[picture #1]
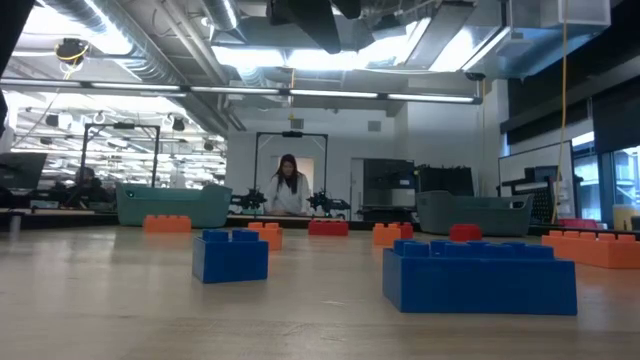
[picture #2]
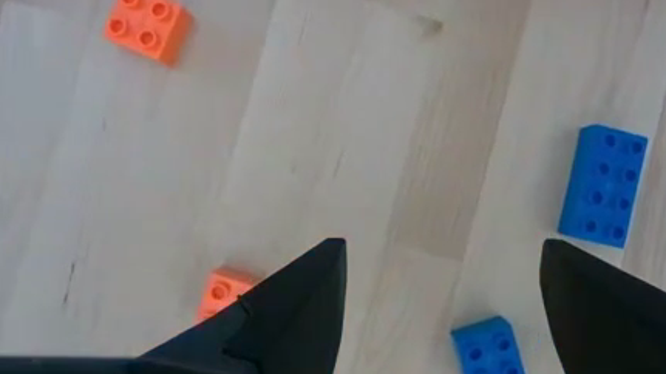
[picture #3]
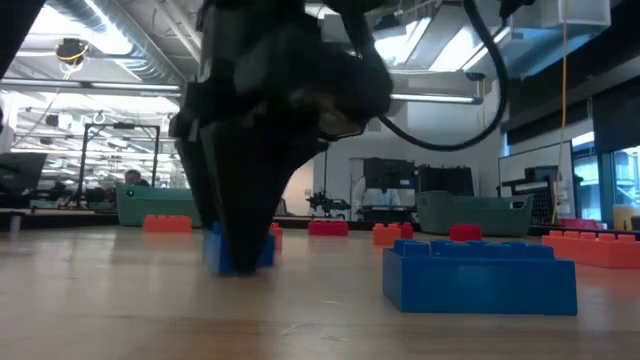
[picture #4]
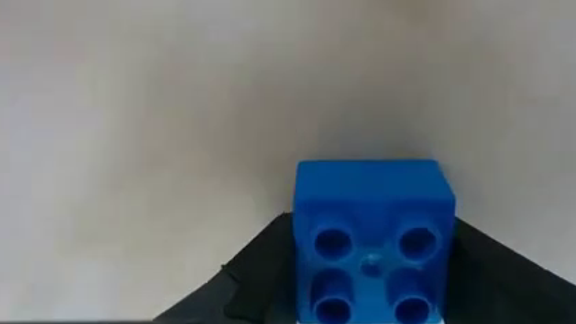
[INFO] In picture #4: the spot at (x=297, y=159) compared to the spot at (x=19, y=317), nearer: The spot at (x=297, y=159)
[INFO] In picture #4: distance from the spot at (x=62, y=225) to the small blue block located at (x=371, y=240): 8.5cm
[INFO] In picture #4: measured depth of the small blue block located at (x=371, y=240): 8.7cm
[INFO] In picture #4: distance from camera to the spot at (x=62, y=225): 12.4cm
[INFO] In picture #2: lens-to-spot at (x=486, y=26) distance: 28.1cm
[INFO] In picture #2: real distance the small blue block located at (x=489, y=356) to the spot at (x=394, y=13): 19.9cm
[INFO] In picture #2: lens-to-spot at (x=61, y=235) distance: 29.1cm
